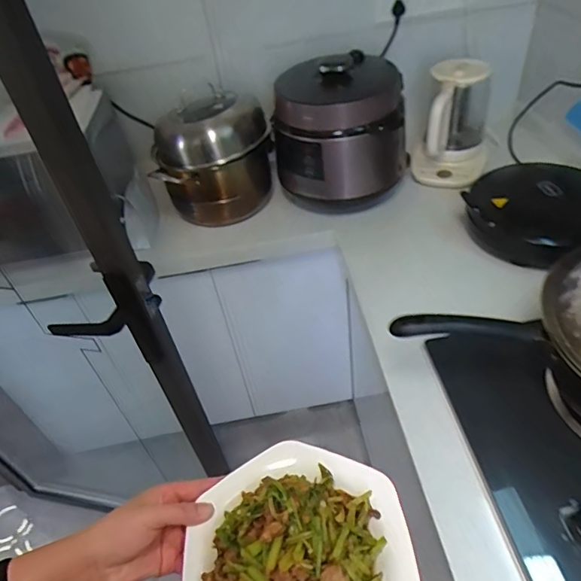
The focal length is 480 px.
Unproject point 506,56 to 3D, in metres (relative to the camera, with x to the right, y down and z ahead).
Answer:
(0.567, -0.614, 1.257)

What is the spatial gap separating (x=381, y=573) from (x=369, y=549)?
2.0 cm

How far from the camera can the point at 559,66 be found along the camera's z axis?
3.970 feet

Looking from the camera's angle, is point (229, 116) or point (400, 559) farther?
point (229, 116)

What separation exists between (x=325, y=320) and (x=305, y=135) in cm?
53.1

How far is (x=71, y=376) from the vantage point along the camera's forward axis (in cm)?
124.5

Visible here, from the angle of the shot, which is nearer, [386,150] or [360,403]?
[386,150]

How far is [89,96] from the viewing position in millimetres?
1050

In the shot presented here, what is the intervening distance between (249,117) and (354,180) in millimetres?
261

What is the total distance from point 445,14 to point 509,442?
101.7cm

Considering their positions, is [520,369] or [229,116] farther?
[229,116]

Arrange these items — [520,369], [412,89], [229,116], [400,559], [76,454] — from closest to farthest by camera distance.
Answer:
1. [400,559]
2. [520,369]
3. [229,116]
4. [412,89]
5. [76,454]

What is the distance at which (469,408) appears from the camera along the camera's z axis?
740mm

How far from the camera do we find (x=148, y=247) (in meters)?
1.039

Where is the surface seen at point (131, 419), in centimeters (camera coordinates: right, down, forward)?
(-47.1, 38.2, 141.4)

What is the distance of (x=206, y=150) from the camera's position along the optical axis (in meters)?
0.986

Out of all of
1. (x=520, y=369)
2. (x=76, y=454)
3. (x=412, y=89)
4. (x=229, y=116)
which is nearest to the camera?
(x=520, y=369)

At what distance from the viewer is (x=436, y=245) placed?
115.6 cm

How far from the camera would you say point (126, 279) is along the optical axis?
639 millimetres

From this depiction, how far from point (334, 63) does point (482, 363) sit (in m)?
0.663

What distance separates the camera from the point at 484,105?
3.724 feet

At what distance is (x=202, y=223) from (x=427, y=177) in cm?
55.6

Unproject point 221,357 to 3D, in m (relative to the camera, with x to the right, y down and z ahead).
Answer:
(-0.197, 0.191, 1.368)
